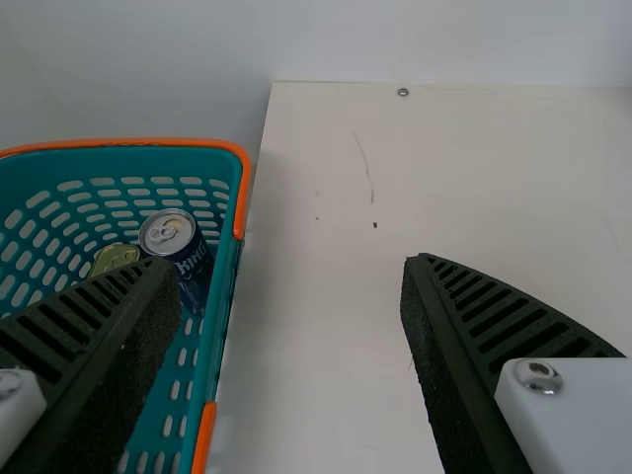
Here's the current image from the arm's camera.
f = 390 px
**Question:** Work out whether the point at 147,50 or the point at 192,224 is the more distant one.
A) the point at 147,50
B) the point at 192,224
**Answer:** A

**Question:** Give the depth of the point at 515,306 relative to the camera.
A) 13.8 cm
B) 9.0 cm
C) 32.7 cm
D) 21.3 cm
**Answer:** B

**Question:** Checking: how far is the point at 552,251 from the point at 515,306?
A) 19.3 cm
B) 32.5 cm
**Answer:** B

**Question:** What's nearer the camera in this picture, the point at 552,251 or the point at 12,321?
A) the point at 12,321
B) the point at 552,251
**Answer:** A

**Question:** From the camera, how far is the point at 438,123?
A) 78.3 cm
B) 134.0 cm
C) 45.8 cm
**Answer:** C

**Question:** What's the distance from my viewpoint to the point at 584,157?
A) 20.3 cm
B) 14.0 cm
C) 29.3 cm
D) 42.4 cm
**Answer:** D

